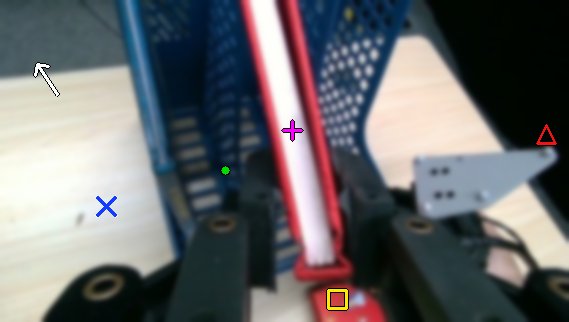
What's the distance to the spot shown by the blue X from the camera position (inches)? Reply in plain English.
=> The spot shown by the blue X sits about 15.1 in away.
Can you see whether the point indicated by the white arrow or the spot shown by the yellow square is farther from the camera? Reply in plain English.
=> That would be the point indicated by the white arrow.
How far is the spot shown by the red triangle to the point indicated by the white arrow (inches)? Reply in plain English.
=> roughly 70.9 in
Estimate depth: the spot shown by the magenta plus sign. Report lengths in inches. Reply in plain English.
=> The camera is 3.6 in from the spot shown by the magenta plus sign.
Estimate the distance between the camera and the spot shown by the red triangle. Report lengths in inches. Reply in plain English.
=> Roughly 46.4 in from the viewpoint.
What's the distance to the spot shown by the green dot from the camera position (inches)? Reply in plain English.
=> It's about 16.1 in away.
